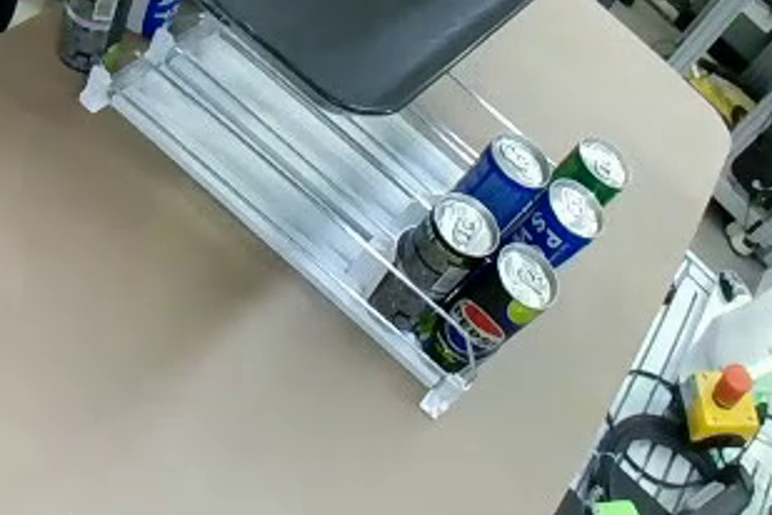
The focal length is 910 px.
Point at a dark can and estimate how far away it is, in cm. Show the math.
Position in the image: (453, 241)
Opposite edges: (406, 234), (455, 283)
Span in the image = sqrt((455 - 406)^2 + (283 - 234)^2) = 69 px
Actual span: about 5.0 cm
Depth = focal length * actual span / span in the image = 910 * 5.0 / 69 = 65.9 cm
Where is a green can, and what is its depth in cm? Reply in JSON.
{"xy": [598, 166], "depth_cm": 67.7}
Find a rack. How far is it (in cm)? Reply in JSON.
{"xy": [326, 183], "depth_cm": 75.1}
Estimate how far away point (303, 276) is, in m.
0.699
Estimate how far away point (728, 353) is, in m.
1.007
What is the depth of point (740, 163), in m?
2.459
